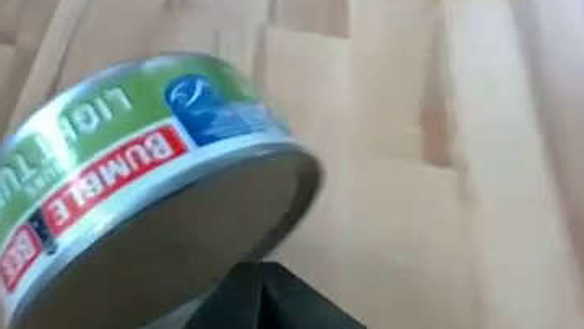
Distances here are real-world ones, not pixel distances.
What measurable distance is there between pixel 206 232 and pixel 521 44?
0.739 feet

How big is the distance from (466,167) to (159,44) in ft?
0.46

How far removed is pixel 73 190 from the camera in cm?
9.1

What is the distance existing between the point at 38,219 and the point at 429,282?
0.14 meters

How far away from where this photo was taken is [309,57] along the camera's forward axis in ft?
0.80

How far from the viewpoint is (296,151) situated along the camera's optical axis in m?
0.12

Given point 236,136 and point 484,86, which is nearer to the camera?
point 236,136

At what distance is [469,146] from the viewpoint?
0.24 metres

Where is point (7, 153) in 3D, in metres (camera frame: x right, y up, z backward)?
(-0.057, 0.002, -0.098)

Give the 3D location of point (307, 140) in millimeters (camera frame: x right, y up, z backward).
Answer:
(5, 10, -216)

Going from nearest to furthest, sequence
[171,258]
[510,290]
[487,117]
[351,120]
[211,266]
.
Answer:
[171,258] → [211,266] → [510,290] → [351,120] → [487,117]

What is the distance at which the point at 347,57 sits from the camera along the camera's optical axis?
0.25m

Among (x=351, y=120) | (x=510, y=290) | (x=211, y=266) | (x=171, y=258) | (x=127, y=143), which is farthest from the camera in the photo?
(x=351, y=120)

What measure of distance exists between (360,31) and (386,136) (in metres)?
0.06

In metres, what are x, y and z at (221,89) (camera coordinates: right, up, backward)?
(-0.015, 0.015, -0.110)

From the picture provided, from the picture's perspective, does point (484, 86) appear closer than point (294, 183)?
No

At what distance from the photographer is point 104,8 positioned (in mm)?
228

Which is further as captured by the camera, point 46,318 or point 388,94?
point 388,94

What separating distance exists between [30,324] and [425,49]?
8.71 inches

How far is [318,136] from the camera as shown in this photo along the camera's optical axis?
0.22m

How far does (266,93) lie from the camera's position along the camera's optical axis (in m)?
0.22

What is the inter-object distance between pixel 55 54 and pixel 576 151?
8.98 inches

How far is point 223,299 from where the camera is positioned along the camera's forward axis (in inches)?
3.28
